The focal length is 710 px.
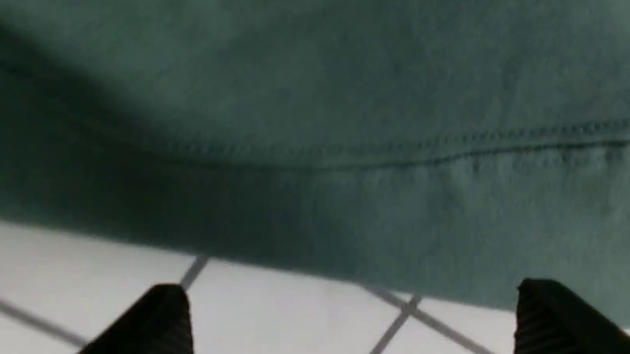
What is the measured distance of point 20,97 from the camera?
0.130 meters

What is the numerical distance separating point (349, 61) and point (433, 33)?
19 millimetres

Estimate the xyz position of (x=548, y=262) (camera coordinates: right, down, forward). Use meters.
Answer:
(0.054, 0.020, 0.164)

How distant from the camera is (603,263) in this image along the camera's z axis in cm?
16.6

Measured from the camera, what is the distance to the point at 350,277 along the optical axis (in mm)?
159

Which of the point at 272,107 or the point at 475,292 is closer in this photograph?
the point at 272,107

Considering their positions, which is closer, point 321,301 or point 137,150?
point 137,150

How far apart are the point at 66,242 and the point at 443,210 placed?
8.0cm

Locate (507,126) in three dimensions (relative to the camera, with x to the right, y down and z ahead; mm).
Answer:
(42, -11, 153)

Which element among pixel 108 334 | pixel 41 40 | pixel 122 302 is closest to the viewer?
pixel 108 334

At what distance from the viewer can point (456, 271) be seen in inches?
6.40

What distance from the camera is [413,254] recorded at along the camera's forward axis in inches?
6.27

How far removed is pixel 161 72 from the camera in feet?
0.425

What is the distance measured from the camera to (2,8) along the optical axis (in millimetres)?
118

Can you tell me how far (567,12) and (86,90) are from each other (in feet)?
0.322

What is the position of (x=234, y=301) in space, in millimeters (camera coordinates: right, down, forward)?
(-18, 28, 164)

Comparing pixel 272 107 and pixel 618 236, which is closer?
pixel 272 107

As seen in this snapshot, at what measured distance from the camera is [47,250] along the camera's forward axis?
150 millimetres

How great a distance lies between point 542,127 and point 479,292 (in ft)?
0.135

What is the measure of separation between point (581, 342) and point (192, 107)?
0.260ft

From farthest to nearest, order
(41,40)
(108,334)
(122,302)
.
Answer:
1. (122,302)
2. (41,40)
3. (108,334)

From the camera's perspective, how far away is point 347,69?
0.141 m

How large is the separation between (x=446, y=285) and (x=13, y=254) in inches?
3.70
